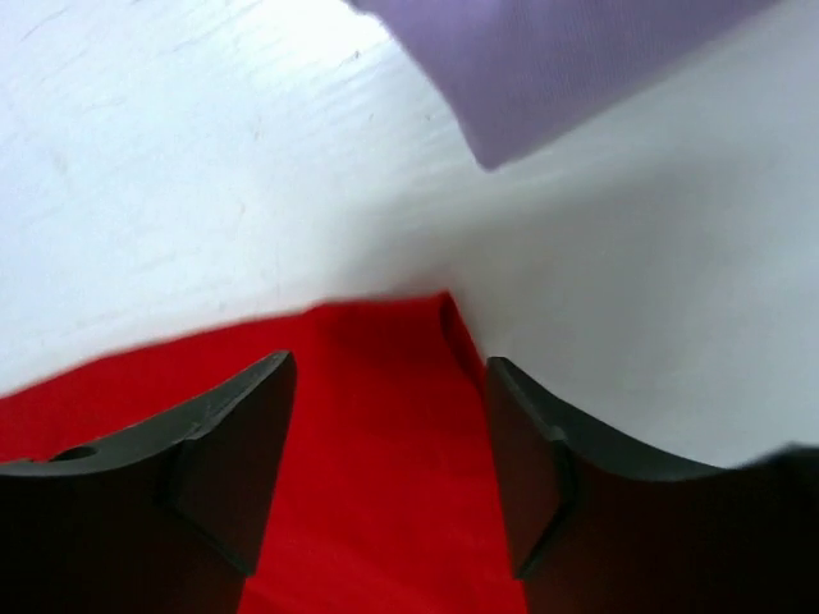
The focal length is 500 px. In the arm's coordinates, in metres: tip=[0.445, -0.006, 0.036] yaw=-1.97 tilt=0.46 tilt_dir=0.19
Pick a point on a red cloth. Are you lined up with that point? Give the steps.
Red cloth: pixel (388, 525)
Where the gripper would land: (406, 336)
Error right in the picture ≈ -0.010 m
Error up in the picture ≈ -0.104 m
Picture right, in the arm's axes = (cos(yaw), sin(yaw)) = (cos(-1.97), sin(-1.97)) = (-0.389, -0.921)
Picture up, in the arm's axes = (-sin(yaw), cos(yaw)) = (0.921, -0.389)
Move = error right * picture right + error up * picture up = -0.010 * (-0.389, -0.921) + (-0.104) * (0.921, -0.389) = (-0.092, 0.050) m
New position = tip + move = (0.445, -0.006) + (-0.092, 0.050) = (0.353, 0.044) m
Length of the move = sqrt((-0.092)^2 + 0.050^2) = 0.105 m
Lined up (within 0.02 m)? 0.105 >= 0.02, so no
